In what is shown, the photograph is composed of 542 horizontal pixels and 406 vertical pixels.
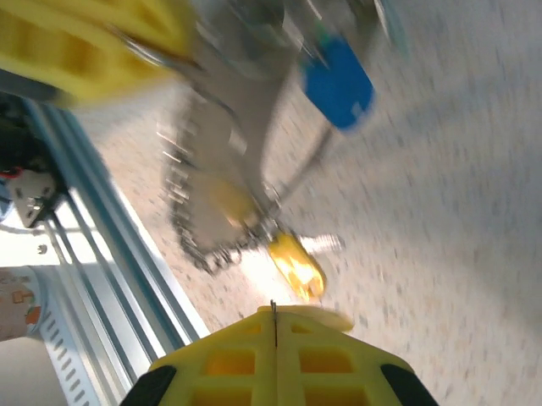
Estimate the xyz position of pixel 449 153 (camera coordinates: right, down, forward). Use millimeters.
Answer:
(100, -30, 187)

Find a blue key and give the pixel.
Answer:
(339, 82)

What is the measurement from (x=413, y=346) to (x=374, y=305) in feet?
0.096

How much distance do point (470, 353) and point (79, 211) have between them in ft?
1.134

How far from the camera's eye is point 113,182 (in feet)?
1.029

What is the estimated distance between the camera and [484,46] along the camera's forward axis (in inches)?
7.26

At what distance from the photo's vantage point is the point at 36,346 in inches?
13.22

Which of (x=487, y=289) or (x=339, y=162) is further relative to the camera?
(x=339, y=162)

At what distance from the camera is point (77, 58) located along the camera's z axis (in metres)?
0.086

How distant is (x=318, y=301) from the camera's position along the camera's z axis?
21.1 cm

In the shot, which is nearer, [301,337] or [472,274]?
[301,337]

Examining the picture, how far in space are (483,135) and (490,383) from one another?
130mm

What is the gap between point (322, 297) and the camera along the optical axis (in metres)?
0.210

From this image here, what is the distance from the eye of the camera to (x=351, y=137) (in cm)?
21.3

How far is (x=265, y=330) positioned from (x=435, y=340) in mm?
144

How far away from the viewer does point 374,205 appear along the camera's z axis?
0.663 ft

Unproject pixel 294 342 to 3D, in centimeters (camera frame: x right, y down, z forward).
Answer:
(0.5, 3.0, 7.2)

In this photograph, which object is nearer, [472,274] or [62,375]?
[472,274]
